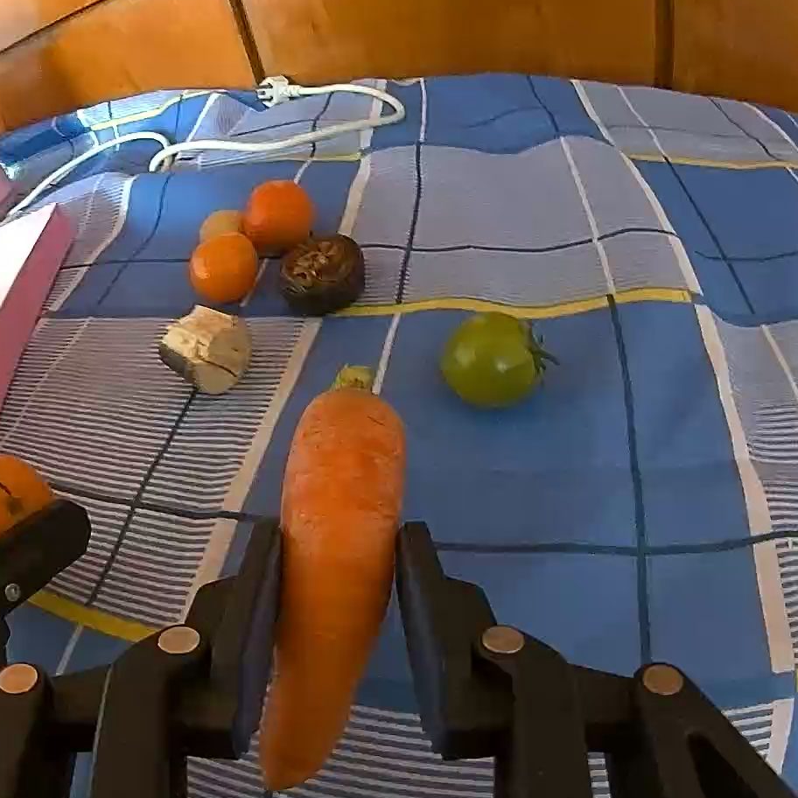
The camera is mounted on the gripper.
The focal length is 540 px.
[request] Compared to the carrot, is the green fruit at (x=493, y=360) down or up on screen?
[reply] up
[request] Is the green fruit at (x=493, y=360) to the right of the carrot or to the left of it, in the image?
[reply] right
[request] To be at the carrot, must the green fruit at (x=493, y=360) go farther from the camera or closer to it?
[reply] closer
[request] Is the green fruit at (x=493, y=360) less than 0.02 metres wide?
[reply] No.
